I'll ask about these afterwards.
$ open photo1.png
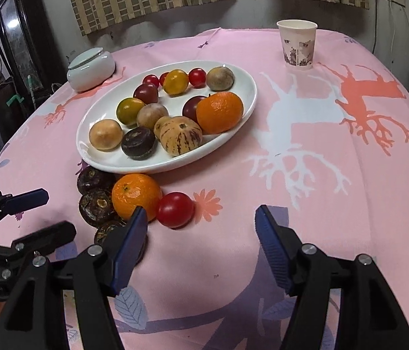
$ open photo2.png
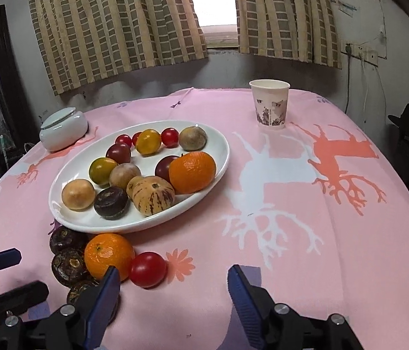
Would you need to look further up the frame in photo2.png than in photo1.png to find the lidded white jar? no
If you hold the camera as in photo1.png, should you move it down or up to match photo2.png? up
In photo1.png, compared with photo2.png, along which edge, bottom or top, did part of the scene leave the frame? top
